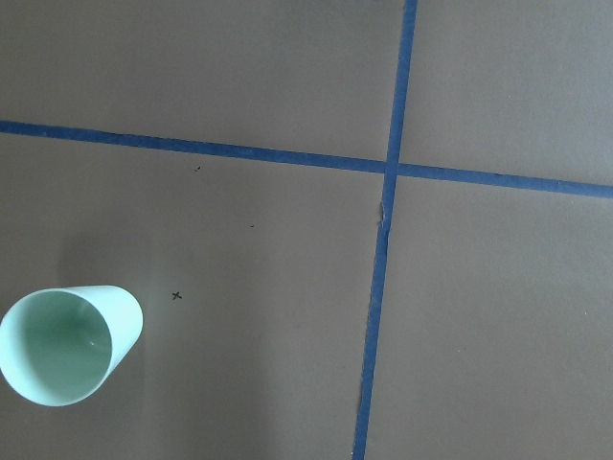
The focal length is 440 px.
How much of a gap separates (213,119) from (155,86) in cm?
5.4

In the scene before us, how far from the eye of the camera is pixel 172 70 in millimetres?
362

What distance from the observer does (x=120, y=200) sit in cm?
36.4

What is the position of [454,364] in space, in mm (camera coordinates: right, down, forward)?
(123, 114, 370)

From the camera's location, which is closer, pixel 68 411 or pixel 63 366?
pixel 63 366

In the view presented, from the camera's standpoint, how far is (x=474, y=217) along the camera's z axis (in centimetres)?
36.7

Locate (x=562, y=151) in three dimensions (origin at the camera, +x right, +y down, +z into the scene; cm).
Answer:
(21.1, -6.4, 36.7)

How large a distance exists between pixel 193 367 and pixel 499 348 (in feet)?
0.84

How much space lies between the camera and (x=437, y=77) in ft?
1.20

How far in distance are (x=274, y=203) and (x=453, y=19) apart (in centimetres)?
21.1

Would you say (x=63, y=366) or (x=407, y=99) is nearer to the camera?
(x=63, y=366)

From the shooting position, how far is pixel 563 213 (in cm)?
36.8

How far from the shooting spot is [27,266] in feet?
1.20

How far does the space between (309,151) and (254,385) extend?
7.86 inches

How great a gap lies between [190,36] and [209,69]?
0.03 metres

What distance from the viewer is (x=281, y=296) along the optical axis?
0.37 m

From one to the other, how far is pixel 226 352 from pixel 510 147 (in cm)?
29.1

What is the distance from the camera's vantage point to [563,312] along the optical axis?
37.0cm

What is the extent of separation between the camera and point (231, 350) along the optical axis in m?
0.37

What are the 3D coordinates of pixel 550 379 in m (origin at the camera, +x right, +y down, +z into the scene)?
(0.204, 0.126, 0.371)
